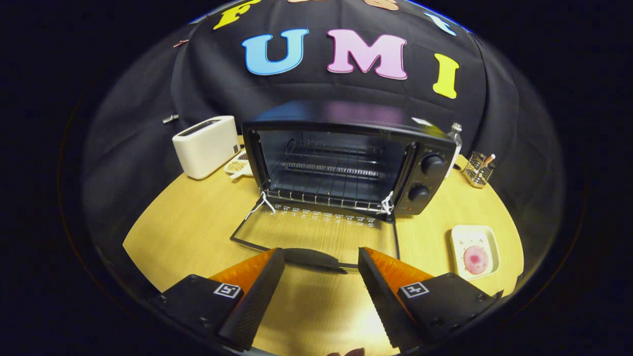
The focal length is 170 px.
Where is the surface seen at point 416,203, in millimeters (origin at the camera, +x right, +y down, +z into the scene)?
(185, 51, 263)

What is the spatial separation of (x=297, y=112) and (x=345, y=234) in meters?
0.267

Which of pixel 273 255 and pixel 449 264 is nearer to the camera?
pixel 273 255

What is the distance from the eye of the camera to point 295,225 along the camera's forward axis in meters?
0.309

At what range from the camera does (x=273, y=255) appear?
0.123 m

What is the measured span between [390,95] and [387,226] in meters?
0.658

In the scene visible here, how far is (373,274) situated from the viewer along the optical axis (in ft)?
0.296

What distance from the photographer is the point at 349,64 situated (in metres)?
0.544

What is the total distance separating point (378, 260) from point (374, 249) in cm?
17.1

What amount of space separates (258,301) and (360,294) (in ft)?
0.651

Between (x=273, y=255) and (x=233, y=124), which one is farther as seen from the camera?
(x=233, y=124)

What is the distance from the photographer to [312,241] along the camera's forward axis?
0.276m

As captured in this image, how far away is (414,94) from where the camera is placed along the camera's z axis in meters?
0.579

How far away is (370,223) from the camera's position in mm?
303

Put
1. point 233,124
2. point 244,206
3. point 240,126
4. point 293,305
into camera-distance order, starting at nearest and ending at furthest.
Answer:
1. point 293,305
2. point 244,206
3. point 233,124
4. point 240,126

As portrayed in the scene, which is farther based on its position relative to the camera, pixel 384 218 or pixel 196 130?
pixel 196 130

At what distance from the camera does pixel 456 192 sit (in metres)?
0.354

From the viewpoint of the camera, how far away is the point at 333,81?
611 mm

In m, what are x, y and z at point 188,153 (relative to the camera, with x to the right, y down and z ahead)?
(-0.364, -0.085, 0.363)

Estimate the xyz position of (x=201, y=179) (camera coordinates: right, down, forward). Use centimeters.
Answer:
(-38.0, 0.2, 45.4)

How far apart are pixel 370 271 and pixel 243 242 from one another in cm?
24.9

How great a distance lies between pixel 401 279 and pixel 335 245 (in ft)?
0.668

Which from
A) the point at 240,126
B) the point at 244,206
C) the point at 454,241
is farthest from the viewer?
the point at 240,126
